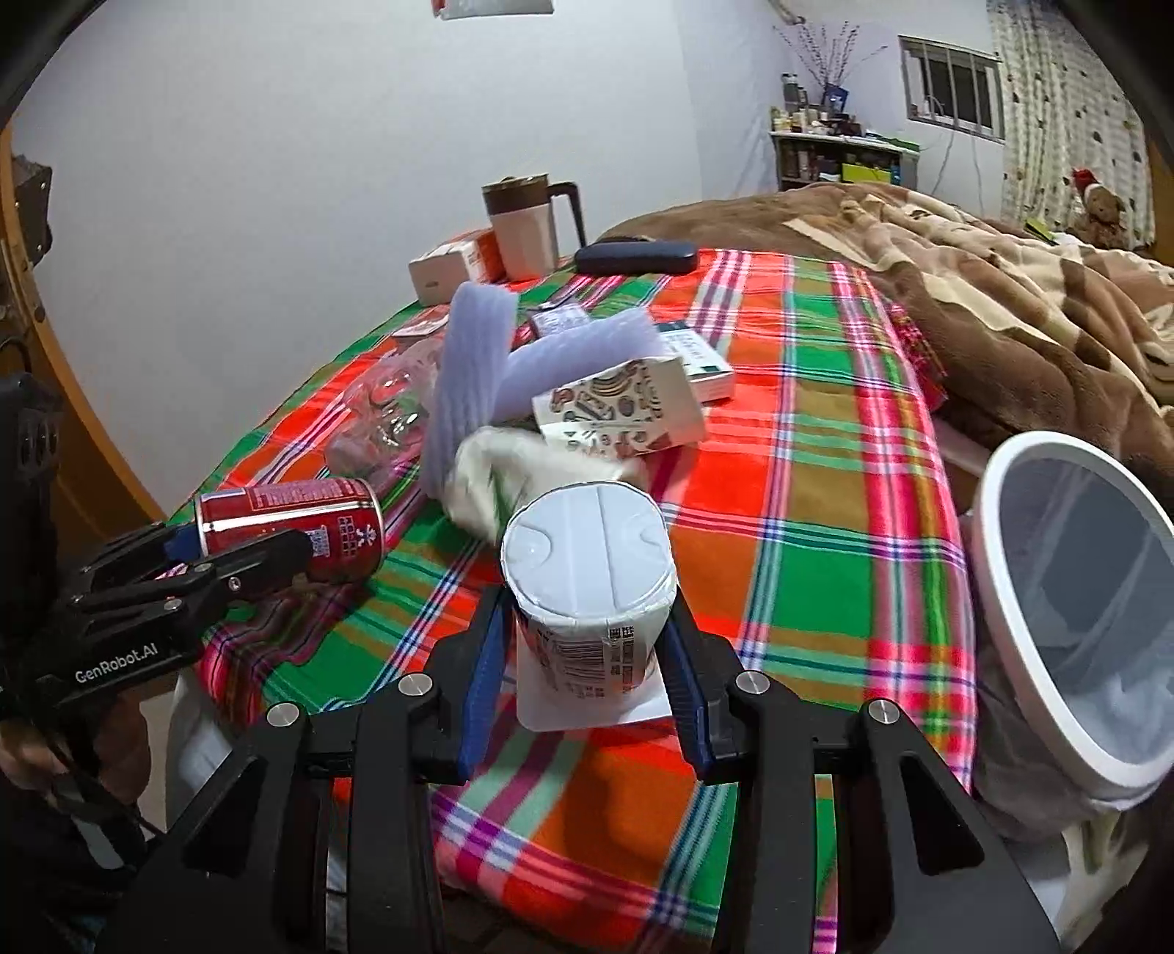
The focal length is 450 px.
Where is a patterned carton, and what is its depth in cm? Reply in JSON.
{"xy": [623, 411], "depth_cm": 21.6}
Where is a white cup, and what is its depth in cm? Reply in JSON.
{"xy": [587, 572], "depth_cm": 10.7}
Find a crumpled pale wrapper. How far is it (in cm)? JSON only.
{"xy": [507, 470], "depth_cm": 19.4}
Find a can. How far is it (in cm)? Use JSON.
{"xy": [293, 523], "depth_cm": 16.1}
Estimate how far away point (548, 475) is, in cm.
18.5
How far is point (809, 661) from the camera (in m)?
0.14
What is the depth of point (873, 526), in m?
0.18
